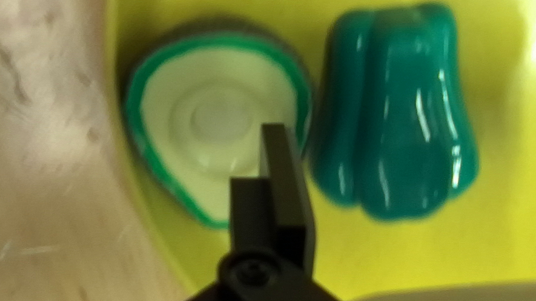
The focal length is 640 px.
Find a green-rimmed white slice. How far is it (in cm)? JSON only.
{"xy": [180, 103], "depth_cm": 16.6}
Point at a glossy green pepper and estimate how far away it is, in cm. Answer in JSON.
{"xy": [400, 109], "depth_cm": 16.3}
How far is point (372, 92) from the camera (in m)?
0.164
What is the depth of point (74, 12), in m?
0.181
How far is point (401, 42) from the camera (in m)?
0.158
